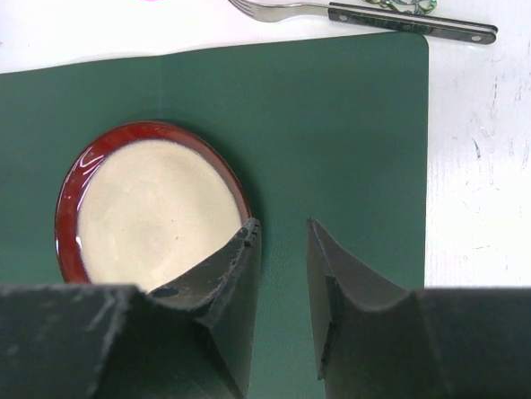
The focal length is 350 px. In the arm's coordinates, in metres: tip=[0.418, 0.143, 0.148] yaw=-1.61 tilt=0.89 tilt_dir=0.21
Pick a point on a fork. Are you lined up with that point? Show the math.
Fork: pixel (425, 25)
Where the gripper would land, going straight down: (331, 204)
Offset right in the image ≈ 0.066 m
Offset up in the image ≈ 0.126 m
Image right, in the arm's axes = (cos(yaw), sin(yaw)) = (cos(-1.61), sin(-1.61)) = (-0.039, -0.999)
Image up, in the arm's axes = (-sin(yaw), cos(yaw)) = (0.999, -0.039)
Move = offset right * image right + offset up * image up = 0.066 * (-0.039, -0.999) + 0.126 * (0.999, -0.039) = (0.123, -0.071) m
Target = tip + move = (0.418, 0.143) + (0.123, -0.071) = (0.541, 0.072) m
Distance to move = sqrt(0.123^2 + (-0.071)^2) = 0.142 m
Lined up (within 0.02 m)? 0.142 >= 0.02, so no
